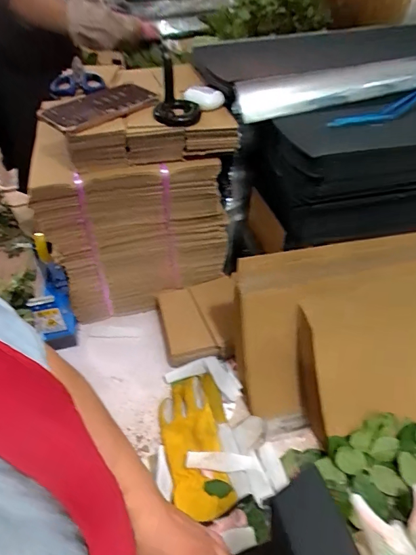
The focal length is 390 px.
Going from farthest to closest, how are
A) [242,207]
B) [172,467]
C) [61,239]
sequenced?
[242,207] → [61,239] → [172,467]

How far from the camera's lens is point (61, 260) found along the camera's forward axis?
62.5 cm

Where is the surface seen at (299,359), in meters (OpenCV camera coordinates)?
(0.134, 0.119, 0.564)

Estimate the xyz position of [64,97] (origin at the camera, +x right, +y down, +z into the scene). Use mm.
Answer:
(-221, -278, 596)

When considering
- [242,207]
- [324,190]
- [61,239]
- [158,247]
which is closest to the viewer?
[324,190]

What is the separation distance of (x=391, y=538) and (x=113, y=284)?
21.40 inches

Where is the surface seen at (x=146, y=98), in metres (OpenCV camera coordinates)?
(-0.090, -0.262, 0.565)

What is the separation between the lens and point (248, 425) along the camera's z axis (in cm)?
56.2

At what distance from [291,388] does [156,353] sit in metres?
0.248

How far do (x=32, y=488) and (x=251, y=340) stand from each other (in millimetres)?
412

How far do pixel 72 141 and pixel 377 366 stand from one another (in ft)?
1.744

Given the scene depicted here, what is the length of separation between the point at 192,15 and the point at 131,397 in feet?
6.106

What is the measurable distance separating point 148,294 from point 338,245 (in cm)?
36.0

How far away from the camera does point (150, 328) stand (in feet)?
2.432

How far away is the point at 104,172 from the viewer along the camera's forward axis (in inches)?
22.07

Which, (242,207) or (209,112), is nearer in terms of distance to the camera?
(209,112)

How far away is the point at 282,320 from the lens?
0.548 meters

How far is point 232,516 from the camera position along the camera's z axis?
492mm

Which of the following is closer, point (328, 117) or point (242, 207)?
point (328, 117)

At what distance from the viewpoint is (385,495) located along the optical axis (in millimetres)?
503

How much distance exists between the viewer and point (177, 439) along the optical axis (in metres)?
0.565

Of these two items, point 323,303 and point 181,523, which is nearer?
point 181,523

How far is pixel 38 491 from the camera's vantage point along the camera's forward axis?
201 millimetres
